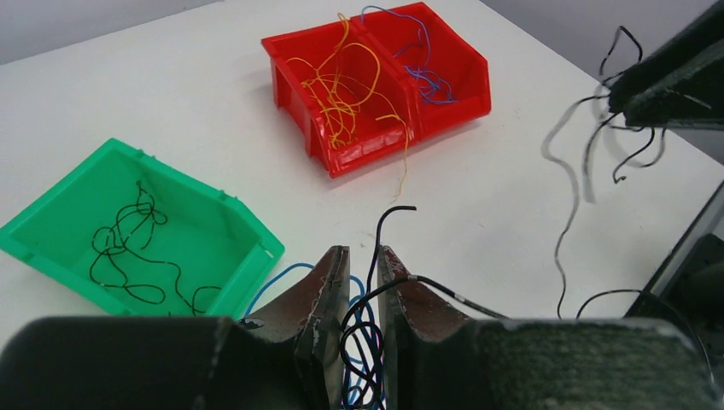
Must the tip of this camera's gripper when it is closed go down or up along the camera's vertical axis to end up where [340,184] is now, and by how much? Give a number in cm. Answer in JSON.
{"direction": "up", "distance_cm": 4.6}

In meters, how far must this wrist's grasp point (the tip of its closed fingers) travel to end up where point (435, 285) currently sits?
0.244

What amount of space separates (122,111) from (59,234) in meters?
0.202

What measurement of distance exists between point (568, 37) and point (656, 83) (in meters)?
0.575

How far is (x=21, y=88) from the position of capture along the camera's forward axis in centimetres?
45.0

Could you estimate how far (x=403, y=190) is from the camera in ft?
1.452

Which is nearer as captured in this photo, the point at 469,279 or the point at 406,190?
the point at 469,279

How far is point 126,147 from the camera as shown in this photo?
33.0cm

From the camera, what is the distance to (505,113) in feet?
1.760

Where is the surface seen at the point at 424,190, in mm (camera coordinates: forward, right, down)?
(446, 70, -22)

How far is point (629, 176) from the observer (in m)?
0.502

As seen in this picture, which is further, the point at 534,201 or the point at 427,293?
the point at 534,201

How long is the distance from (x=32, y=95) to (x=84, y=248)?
251mm

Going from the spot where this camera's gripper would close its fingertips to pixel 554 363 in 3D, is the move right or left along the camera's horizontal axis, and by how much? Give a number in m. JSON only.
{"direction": "right", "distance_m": 0.017}

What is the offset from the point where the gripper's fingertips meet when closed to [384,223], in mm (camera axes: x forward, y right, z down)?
(267, 22, -2)

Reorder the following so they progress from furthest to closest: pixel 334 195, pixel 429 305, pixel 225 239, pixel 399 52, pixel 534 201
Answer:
1. pixel 399 52
2. pixel 534 201
3. pixel 334 195
4. pixel 225 239
5. pixel 429 305

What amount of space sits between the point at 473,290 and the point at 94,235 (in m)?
0.375

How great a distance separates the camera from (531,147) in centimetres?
50.7

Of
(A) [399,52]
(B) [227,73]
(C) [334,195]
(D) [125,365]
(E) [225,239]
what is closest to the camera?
(D) [125,365]

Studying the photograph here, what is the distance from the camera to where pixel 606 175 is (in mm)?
497

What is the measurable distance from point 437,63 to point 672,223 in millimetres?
372

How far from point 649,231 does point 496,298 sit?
237mm

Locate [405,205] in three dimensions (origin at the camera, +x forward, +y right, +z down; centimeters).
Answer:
(43.1, 4.6, -0.4)

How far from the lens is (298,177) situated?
43.3 centimetres

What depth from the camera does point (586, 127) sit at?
54.2 cm

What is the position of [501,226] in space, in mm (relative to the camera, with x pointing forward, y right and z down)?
(433, 158, 21)

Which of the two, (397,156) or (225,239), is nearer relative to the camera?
(225,239)
